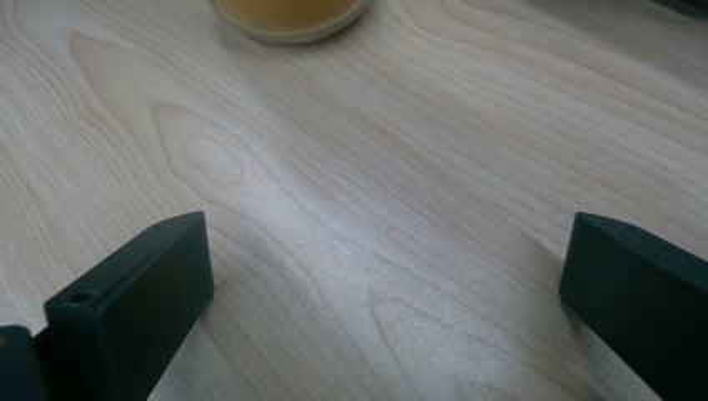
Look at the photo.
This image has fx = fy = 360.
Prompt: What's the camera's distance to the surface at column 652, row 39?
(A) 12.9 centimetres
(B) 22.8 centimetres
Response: (A) 12.9 centimetres

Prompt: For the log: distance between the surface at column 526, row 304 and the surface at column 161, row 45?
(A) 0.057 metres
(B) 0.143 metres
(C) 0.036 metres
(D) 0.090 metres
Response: (B) 0.143 metres

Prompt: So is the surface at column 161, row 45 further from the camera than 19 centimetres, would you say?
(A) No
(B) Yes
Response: (A) No

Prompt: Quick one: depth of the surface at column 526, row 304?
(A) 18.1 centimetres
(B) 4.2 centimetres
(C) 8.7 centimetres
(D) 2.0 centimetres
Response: (C) 8.7 centimetres

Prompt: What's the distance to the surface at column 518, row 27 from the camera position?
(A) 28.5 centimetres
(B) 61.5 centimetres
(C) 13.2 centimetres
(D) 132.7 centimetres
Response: (C) 13.2 centimetres

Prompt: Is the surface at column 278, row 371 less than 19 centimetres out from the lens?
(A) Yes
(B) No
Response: (A) Yes

